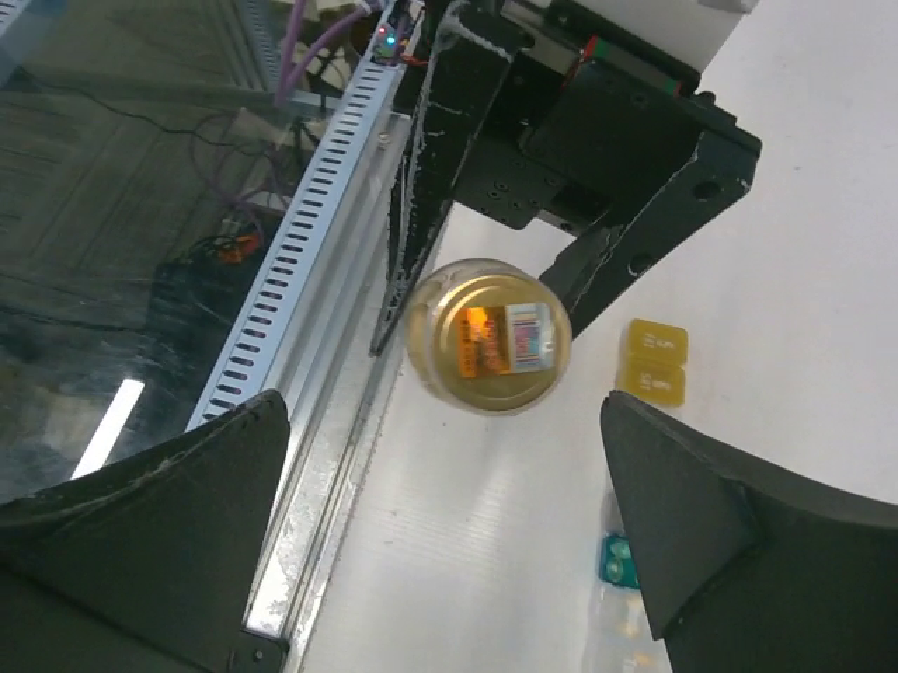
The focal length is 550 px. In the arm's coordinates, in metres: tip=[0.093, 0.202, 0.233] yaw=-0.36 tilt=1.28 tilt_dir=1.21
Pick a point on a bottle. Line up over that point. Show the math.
Bottle: at (487, 330)
Where the gripper would land: (445, 405)
Error right in the image ~ 0.011 m
Error up in the image ~ 0.016 m
Image right, in the arm's axes = (cos(yaw), sin(yaw)) = (cos(-0.36), sin(-0.36)) = (0.936, -0.352)
Image up, in the arm's axes = (-sin(yaw), cos(yaw)) = (0.352, 0.936)
Move = error right * image right + error up * image up = 0.011 * (0.936, -0.352) + 0.016 * (0.352, 0.936) = (0.016, 0.011) m
Target = tip + move = (0.093, 0.202) + (0.016, 0.011) = (0.109, 0.213) m
Distance to move = sqrt(0.016**2 + 0.011**2) = 0.019 m
Lined up before moving (within 0.02 m)? 0.019 < 0.02, so yes
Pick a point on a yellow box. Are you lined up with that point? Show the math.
Yellow box: at (655, 342)
Where the gripper would land: (445, 405)
Error right in the image ~ 0.143 m
Error up in the image ~ 0.102 m
Image right, in the arm's axes = (cos(yaw), sin(yaw)) = (cos(-0.36), sin(-0.36)) = (0.936, -0.352)
Image up, in the arm's axes = (-sin(yaw), cos(yaw)) = (0.352, 0.936)
Move = error right * image right + error up * image up = 0.143 * (0.936, -0.352) + 0.102 * (0.352, 0.936) = (0.170, 0.045) m
Target = tip + move = (0.093, 0.202) + (0.170, 0.045) = (0.263, 0.247) m
Distance to move = sqrt(0.170**2 + 0.045**2) = 0.176 m
Lined up (within 0.02 m)? 0.176 >= 0.02, so no
